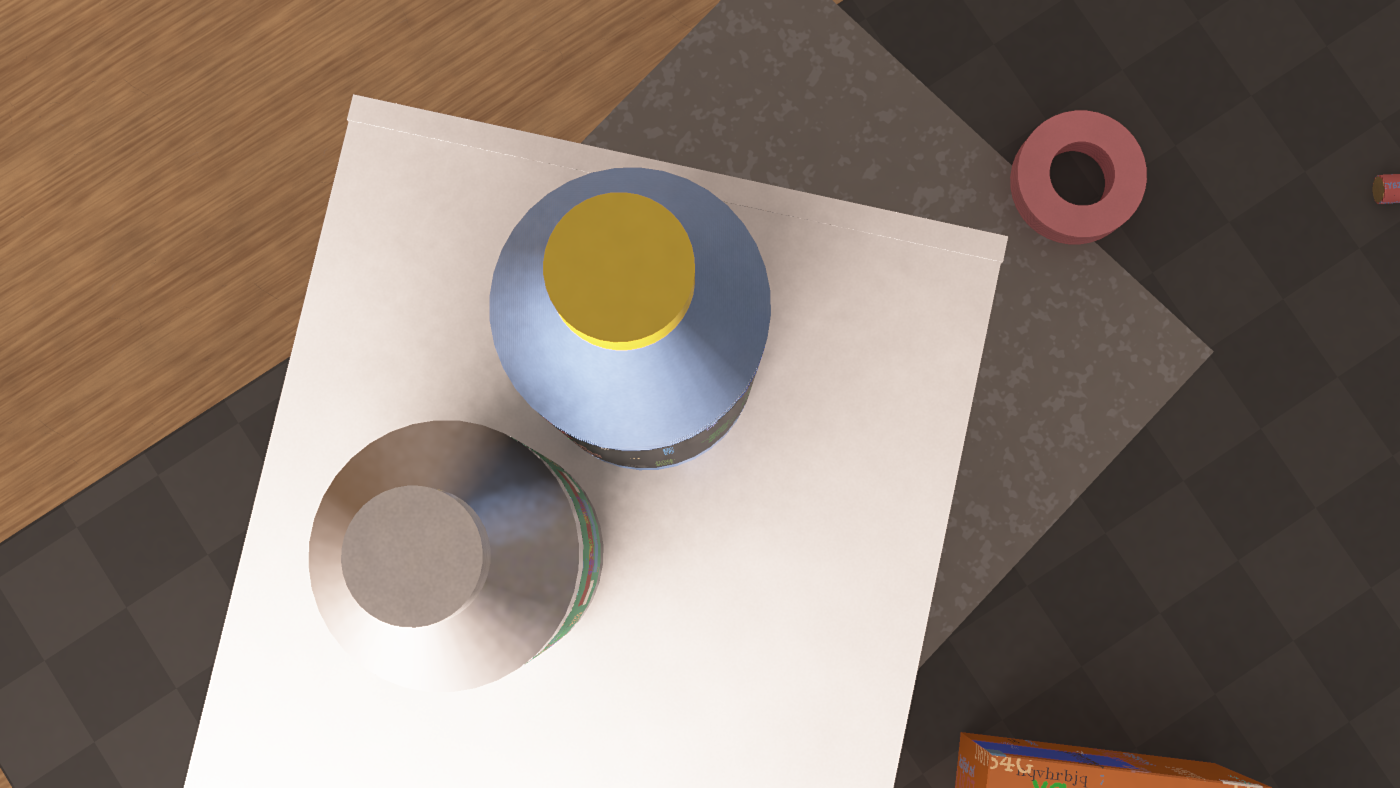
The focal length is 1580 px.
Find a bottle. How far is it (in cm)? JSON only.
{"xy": [632, 315], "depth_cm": 31.0}
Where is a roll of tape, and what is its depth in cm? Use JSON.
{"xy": [1099, 146], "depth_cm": 77.1}
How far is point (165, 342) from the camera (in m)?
1.56
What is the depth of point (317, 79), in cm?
158.3
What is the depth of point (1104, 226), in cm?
76.7
